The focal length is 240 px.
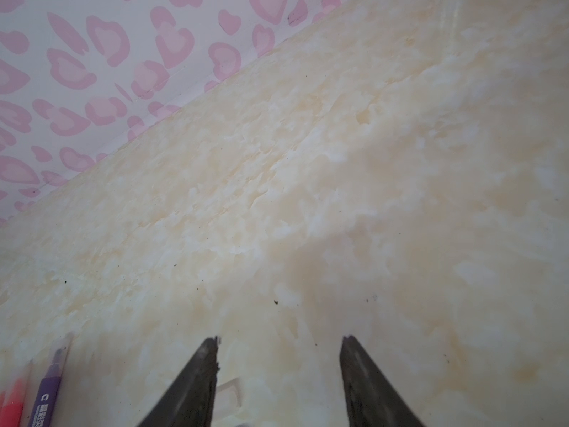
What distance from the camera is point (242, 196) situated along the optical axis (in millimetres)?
271

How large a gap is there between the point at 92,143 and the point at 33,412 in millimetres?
442

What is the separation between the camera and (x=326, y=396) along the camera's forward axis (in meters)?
0.157

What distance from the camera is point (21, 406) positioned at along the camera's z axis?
0.248 meters

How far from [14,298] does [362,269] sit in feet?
1.711

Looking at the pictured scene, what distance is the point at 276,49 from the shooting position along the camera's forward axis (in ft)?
1.320

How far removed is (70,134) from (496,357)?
2.214 ft

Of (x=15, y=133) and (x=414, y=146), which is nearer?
(x=414, y=146)

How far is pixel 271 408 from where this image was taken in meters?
0.165

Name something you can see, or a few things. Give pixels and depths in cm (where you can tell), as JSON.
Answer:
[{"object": "worktop", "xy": [381, 184], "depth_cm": 21.3}, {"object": "clear cap", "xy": [231, 391]}]

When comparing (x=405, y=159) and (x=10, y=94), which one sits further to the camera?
(x=10, y=94)

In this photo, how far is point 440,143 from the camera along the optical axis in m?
0.210

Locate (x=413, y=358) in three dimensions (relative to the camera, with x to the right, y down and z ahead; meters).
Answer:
(0.079, 0.084, 0.150)

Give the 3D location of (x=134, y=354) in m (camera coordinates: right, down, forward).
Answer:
(-0.146, 0.128, 0.227)

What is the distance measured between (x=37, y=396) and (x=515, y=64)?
542mm

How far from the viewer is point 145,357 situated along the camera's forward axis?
0.726 ft

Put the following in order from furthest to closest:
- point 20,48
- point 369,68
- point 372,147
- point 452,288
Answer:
point 20,48
point 369,68
point 372,147
point 452,288

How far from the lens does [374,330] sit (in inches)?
6.46
